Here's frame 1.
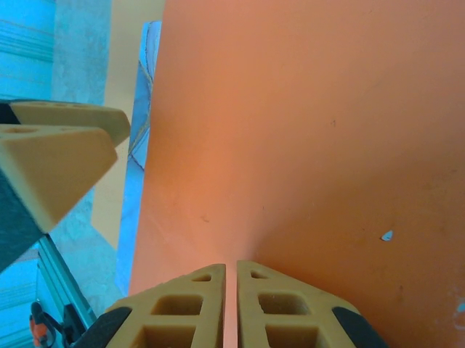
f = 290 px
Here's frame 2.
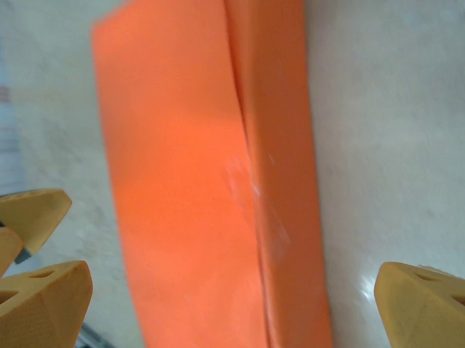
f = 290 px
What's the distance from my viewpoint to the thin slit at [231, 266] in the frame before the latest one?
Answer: Close to 0.102 metres.
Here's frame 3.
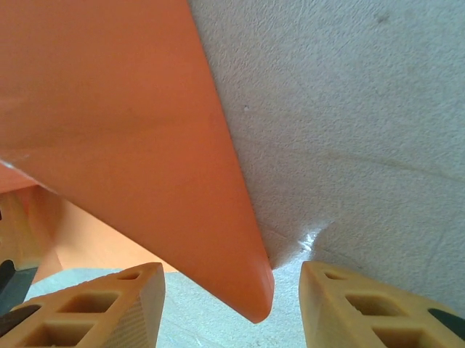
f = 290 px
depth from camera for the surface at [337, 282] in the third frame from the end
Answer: Looks like 0.073 metres.
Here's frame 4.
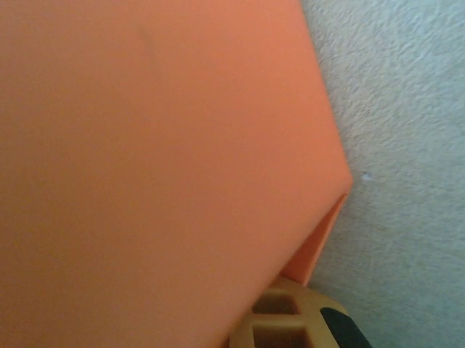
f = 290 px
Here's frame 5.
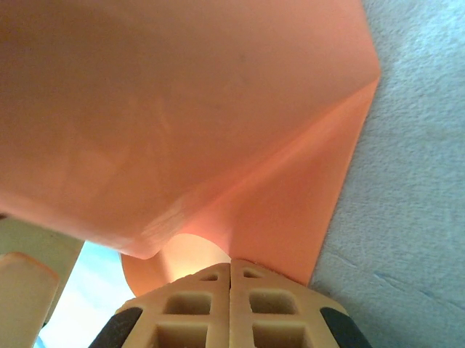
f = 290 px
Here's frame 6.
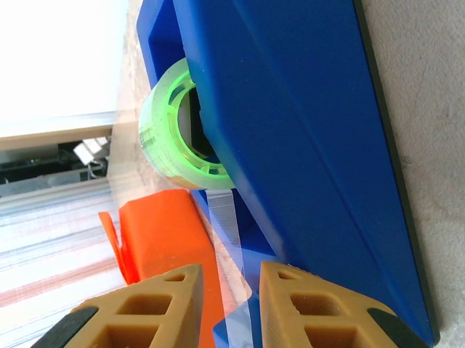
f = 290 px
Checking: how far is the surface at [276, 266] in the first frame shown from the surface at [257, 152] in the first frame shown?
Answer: It comes to 0.036 metres.
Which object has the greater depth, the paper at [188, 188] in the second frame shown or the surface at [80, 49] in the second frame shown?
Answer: the surface at [80, 49] in the second frame shown
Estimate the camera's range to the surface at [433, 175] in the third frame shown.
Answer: About 0.071 metres from the camera.
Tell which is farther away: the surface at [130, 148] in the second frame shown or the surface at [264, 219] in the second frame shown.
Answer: The surface at [130, 148] in the second frame shown lies farther out.
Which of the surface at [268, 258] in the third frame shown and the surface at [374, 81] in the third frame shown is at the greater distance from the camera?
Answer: Looks like the surface at [268, 258] in the third frame shown.
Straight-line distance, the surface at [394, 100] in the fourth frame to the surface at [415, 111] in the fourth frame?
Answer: Roughly 0.004 metres.
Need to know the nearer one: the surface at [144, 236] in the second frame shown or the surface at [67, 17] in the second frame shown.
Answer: It's the surface at [144, 236] in the second frame shown.
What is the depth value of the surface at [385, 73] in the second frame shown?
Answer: That's 0.161 metres.
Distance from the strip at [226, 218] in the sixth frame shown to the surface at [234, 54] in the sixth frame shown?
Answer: Best guess: 0.054 metres.
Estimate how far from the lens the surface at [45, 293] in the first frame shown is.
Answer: It's 0.591 metres away.
